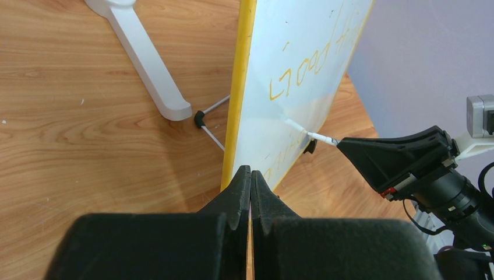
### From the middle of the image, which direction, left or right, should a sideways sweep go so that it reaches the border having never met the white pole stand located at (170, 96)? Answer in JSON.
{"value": "right"}

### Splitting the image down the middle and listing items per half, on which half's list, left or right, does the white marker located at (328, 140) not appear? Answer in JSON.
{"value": "left"}

